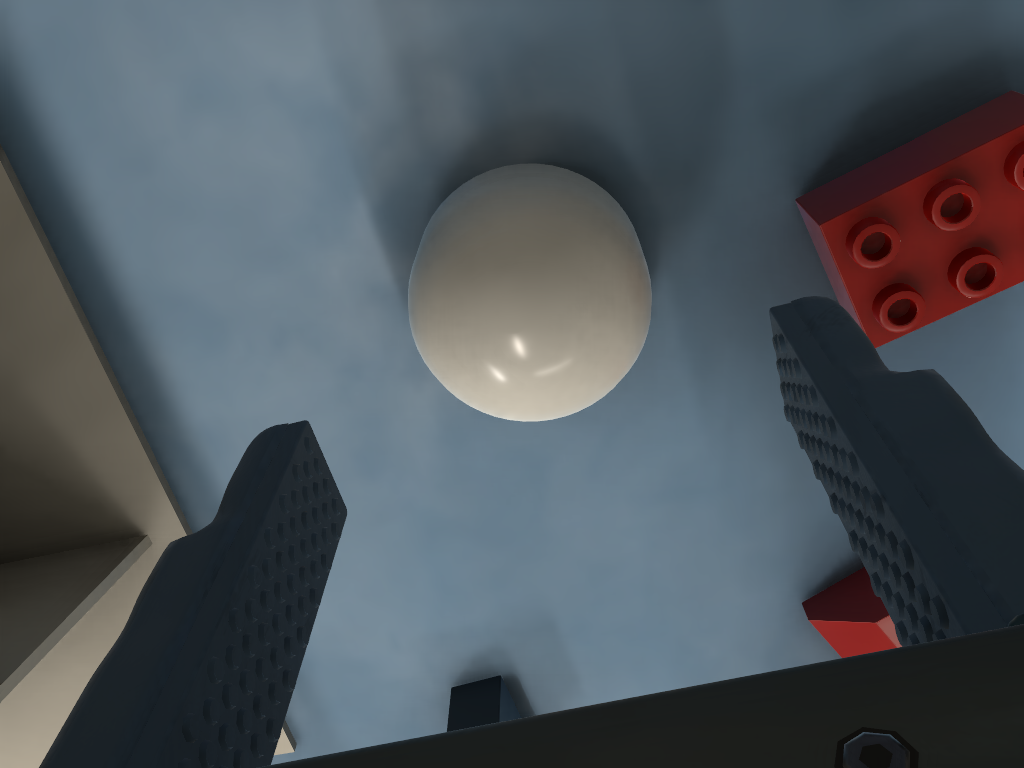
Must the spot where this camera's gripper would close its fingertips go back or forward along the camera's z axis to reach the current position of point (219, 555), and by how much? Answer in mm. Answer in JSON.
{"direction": "back", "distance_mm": 32}

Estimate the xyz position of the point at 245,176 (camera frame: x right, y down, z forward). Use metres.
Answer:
(-0.058, -0.045, 0.200)

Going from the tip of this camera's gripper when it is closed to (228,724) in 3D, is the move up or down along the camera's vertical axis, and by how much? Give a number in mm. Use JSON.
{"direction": "down", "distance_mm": 34}

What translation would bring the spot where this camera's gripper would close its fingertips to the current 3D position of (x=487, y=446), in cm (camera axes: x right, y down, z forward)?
(-1.2, 1.1, 7.8)

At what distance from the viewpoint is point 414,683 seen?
26.8 cm

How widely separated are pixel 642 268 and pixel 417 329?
1.87 inches

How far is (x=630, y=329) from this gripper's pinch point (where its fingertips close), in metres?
0.038

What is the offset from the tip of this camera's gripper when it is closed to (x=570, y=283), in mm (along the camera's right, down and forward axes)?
(6, -24, 20)

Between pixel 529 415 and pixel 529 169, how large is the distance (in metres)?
0.052

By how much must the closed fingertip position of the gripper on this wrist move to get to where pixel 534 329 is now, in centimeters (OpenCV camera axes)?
(-0.1, -1.6, 2.1)

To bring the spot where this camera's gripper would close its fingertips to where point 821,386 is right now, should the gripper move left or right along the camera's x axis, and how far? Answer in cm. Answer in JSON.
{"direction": "right", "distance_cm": 3.4}

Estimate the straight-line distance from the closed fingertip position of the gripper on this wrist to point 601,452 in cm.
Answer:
8.1

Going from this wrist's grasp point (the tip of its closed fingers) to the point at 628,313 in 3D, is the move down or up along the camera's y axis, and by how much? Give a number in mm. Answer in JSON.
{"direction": "up", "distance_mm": 19}

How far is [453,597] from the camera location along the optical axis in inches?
9.96

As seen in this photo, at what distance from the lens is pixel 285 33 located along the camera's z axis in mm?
186

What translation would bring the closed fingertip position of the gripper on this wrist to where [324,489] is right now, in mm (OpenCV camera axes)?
(-37, 12, 0)

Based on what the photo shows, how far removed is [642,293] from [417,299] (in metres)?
0.045

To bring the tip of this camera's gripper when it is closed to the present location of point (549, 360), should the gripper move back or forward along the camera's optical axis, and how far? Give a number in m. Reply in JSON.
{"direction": "forward", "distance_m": 0.024}

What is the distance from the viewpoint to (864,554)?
0.362 ft

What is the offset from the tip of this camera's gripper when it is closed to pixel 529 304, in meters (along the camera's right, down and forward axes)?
(-0.002, -0.020, 0.020)
